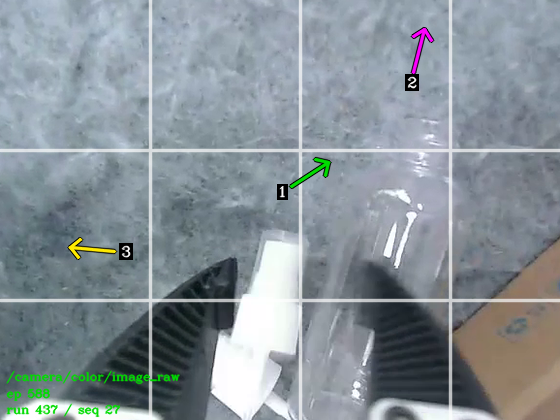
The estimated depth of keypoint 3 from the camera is seventeen centimetres.
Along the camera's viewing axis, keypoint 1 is seventeen centimetres out.
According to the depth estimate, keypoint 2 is seventeen centimetres from the camera.
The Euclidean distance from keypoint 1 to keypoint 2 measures seven centimetres.
